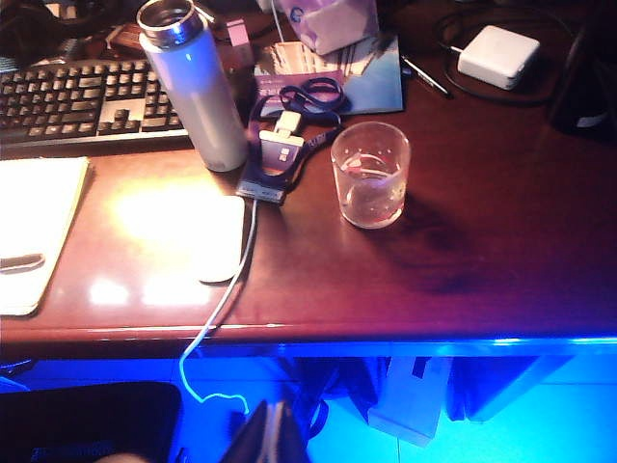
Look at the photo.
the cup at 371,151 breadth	72 mm
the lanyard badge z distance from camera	559 mm
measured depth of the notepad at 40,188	567 mm
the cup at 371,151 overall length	115 mm
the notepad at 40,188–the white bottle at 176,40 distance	298 mm
